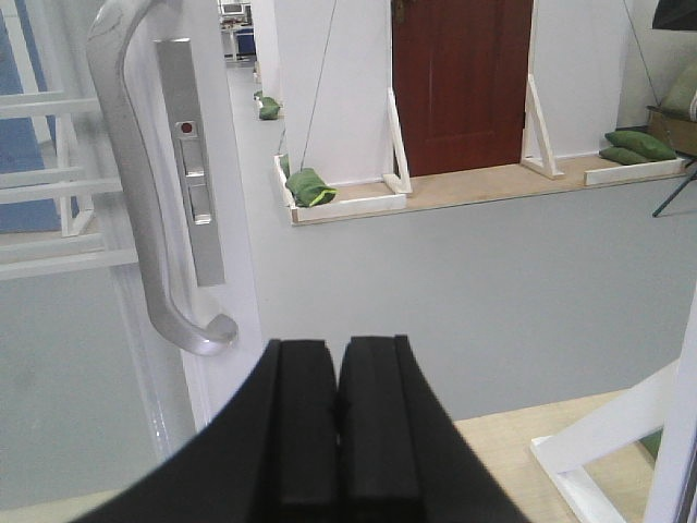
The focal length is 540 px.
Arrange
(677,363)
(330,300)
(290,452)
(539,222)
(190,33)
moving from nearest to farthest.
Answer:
(290,452)
(190,33)
(677,363)
(330,300)
(539,222)

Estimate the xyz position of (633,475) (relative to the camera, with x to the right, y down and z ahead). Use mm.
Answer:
(681, 548, 1252)

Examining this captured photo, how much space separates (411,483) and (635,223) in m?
2.906

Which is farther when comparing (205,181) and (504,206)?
(504,206)

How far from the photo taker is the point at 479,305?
2021 mm

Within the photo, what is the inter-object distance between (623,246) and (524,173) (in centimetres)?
107.3

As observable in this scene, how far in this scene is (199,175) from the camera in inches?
18.00

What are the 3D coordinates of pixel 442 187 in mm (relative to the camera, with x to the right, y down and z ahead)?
(631, -303, 3236)

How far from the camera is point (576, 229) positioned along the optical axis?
8.511ft

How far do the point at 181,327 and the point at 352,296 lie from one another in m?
1.676

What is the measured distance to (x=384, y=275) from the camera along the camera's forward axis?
2278 mm

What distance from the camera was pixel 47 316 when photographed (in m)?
0.503

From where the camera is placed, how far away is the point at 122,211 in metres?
0.465

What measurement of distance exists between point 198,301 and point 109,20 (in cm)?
24.8

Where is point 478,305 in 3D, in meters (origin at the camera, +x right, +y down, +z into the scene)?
(0.528, 0.253, 2.021)

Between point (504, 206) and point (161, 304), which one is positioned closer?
point (161, 304)

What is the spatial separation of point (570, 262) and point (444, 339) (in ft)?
2.692

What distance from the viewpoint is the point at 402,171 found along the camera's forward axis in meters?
3.148

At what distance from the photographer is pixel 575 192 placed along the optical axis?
303.7cm

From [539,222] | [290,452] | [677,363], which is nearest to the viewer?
[290,452]

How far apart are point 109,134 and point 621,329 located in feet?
6.122

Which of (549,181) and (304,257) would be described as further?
(549,181)

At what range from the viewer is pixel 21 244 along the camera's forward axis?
18.93 inches
